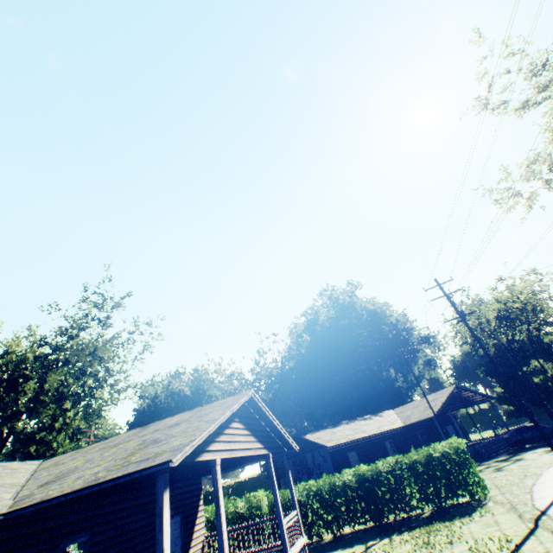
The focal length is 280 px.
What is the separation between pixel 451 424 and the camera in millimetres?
34250

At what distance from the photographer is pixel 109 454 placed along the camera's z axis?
8711 mm

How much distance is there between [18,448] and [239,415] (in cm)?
3857

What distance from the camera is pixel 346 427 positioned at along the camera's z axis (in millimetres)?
31734

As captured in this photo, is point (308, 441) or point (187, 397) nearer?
point (308, 441)

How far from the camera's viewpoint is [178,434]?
7.93m

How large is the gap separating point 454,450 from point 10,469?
20713 millimetres

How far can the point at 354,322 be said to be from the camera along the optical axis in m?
53.0

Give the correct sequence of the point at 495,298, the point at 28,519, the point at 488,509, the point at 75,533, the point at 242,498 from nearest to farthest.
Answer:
the point at 28,519
the point at 75,533
the point at 488,509
the point at 242,498
the point at 495,298

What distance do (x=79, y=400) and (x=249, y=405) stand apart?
2943 centimetres

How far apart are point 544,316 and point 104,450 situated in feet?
163

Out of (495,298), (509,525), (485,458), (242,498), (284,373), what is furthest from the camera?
(284,373)

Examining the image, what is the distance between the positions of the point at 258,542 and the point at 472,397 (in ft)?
91.5

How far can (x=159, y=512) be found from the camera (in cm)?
586

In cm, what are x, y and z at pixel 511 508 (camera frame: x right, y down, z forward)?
(1004, 993, 1184)

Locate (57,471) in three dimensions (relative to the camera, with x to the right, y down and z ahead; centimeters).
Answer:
(-710, 631, 896)

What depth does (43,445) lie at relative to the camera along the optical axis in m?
33.8

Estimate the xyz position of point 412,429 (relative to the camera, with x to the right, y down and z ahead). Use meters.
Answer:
(15.64, 17.63, 31.78)

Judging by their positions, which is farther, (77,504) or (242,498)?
(242,498)

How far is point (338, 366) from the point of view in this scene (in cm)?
4988

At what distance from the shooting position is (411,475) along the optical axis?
15.6 m

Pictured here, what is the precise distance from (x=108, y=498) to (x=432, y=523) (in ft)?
46.6

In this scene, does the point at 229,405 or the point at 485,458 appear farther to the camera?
the point at 485,458
